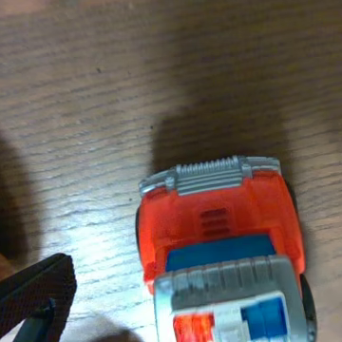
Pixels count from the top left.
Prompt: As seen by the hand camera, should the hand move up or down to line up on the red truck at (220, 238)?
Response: up

